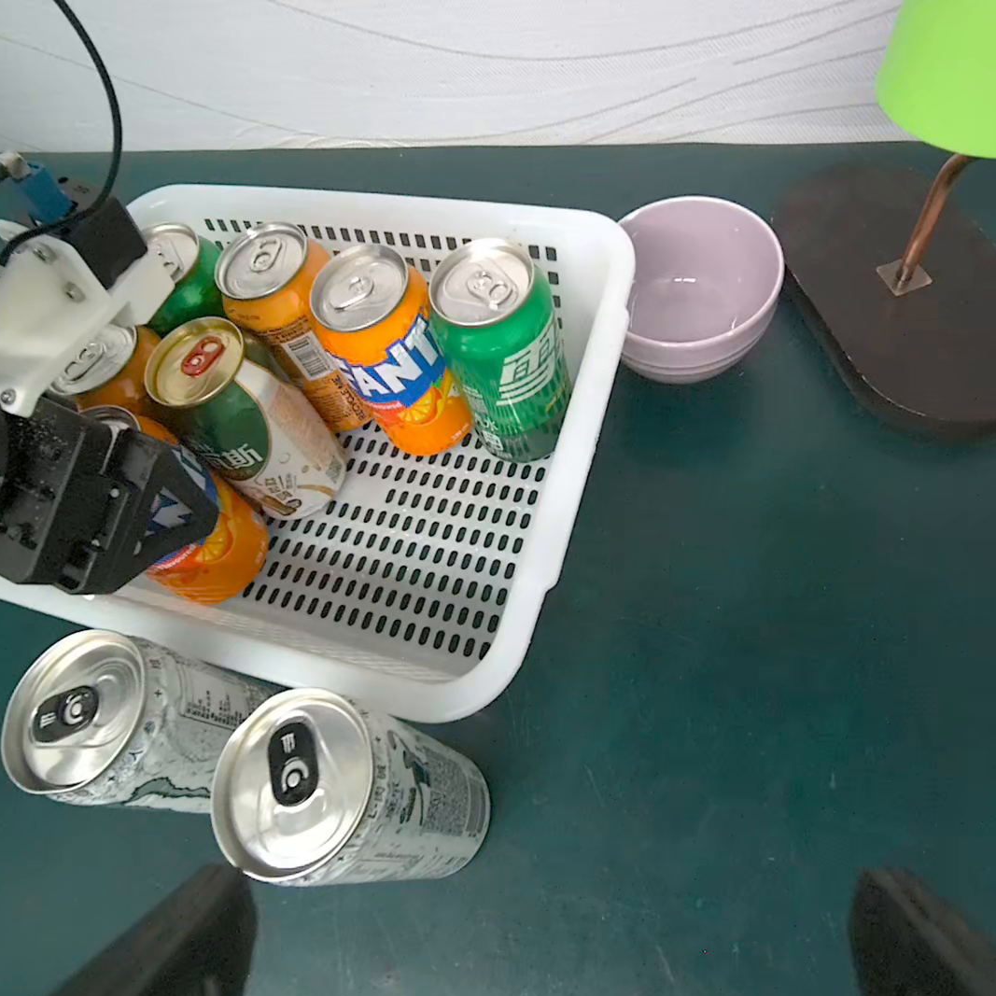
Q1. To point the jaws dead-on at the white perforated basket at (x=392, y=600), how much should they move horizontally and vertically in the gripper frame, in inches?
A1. 3.6 inches left, 4.4 inches down.

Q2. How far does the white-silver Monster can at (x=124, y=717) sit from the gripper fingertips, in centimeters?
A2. 19.0 centimeters.

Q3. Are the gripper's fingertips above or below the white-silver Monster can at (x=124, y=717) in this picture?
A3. Below.

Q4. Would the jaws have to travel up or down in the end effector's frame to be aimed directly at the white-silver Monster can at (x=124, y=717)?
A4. Down.

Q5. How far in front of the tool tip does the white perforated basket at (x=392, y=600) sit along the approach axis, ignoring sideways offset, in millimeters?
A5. 271 millimeters.

